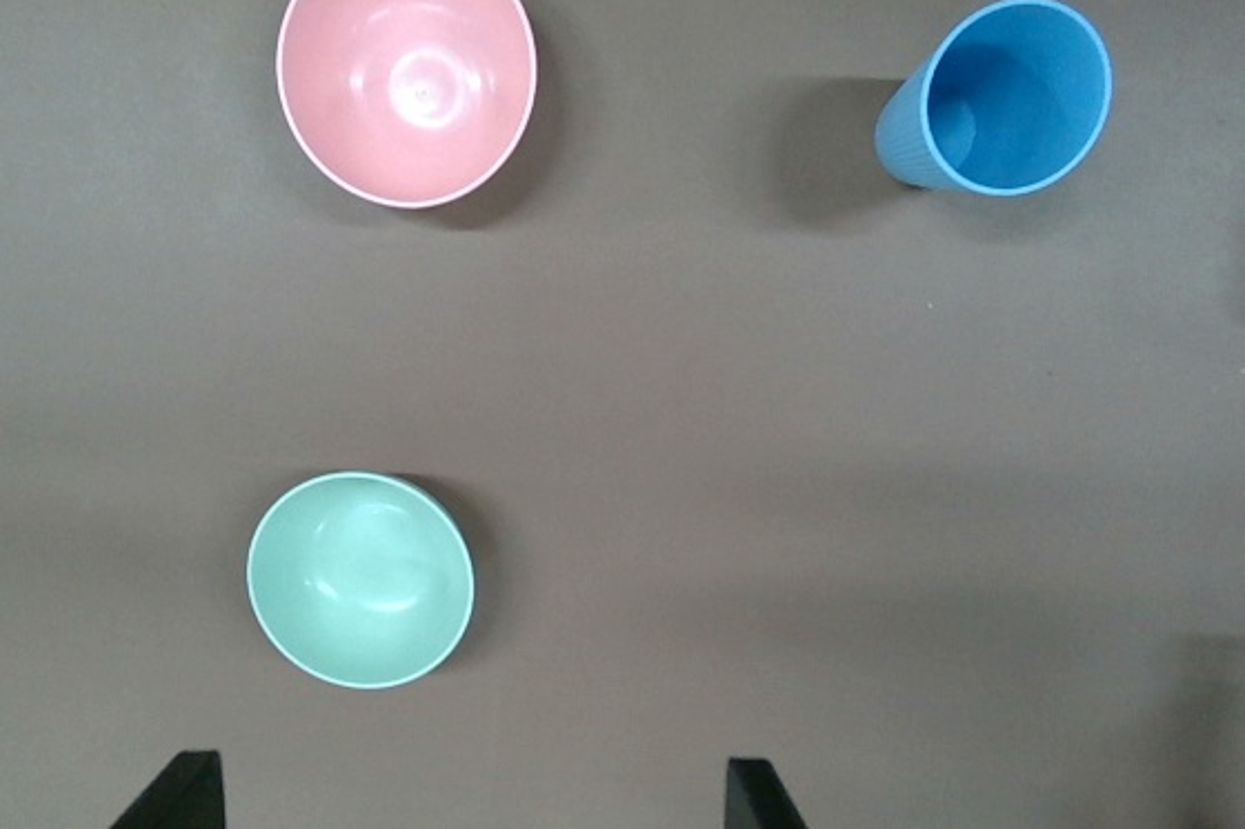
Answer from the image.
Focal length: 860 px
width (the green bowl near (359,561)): 13.6 centimeters
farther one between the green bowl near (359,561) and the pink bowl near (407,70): The green bowl
